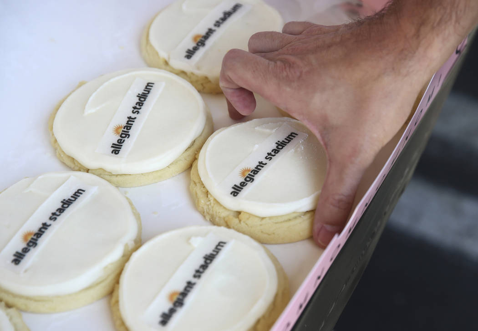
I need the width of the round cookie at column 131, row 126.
3.9 in
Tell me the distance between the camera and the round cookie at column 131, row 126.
18.0 in
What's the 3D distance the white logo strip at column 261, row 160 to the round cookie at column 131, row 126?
3.3 in
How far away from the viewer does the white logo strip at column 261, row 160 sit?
17.2 in
